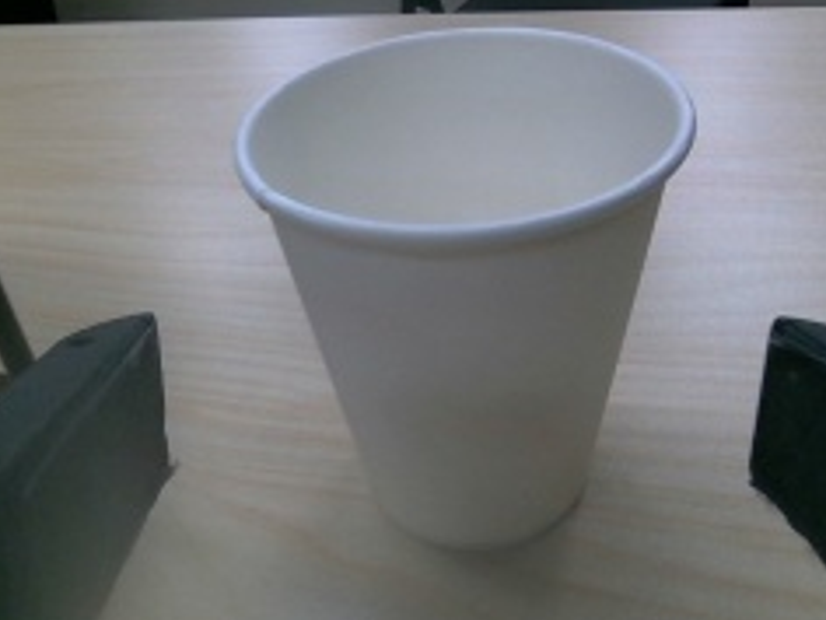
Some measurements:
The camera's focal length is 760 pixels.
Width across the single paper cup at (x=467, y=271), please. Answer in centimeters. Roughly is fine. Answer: 6 cm.
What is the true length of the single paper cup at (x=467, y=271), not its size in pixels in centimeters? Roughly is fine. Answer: 9 cm.
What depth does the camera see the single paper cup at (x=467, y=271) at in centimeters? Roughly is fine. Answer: 11 cm.
